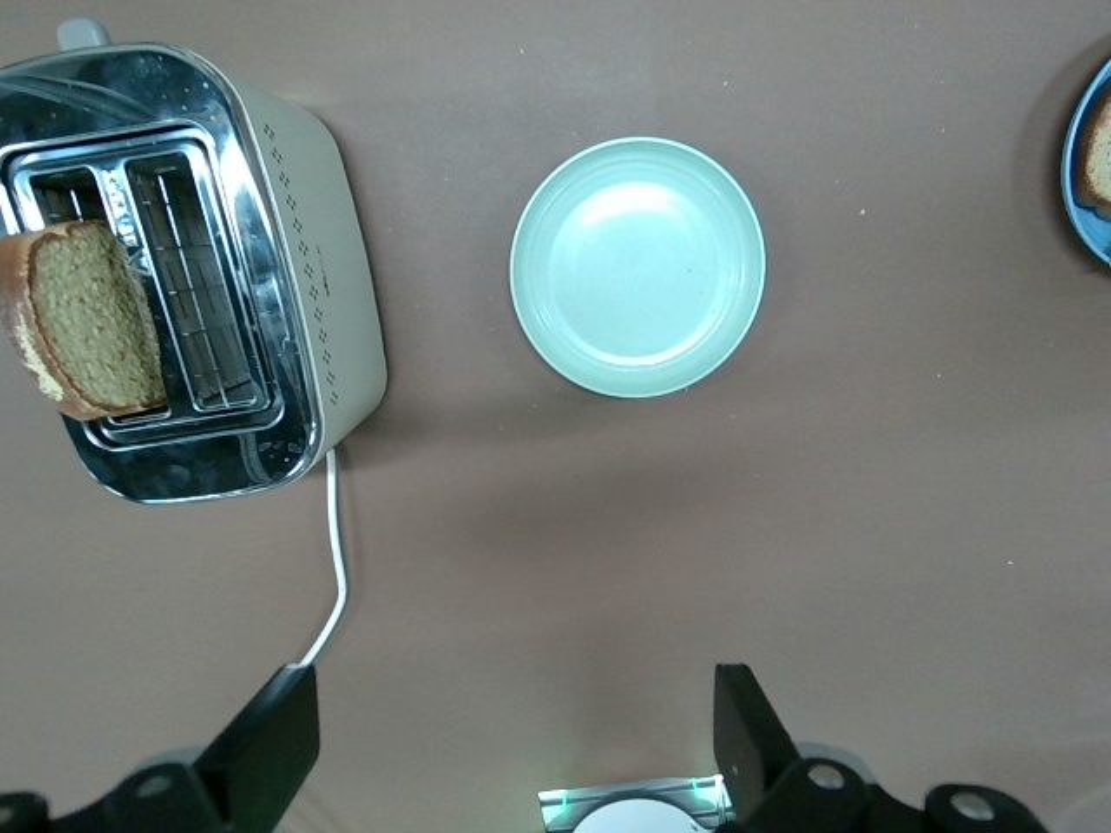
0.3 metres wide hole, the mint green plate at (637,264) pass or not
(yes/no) Yes.
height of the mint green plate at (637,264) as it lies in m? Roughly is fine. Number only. 0.02
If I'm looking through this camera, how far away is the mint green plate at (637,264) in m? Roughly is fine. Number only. 0.54
